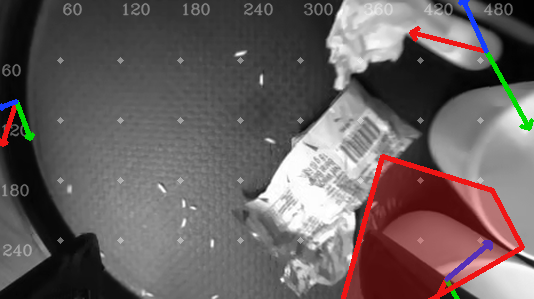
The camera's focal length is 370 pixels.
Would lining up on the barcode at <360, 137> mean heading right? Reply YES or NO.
YES
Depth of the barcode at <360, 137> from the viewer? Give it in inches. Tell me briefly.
Somewhere near 8.4 inches.
